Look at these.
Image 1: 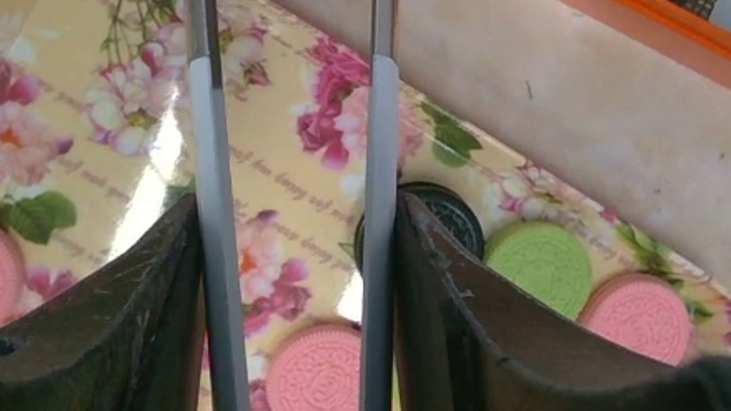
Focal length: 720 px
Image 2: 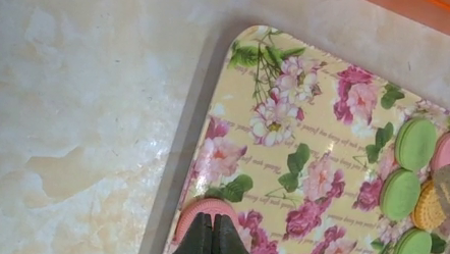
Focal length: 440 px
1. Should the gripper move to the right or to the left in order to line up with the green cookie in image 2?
right
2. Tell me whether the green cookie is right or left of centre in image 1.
right
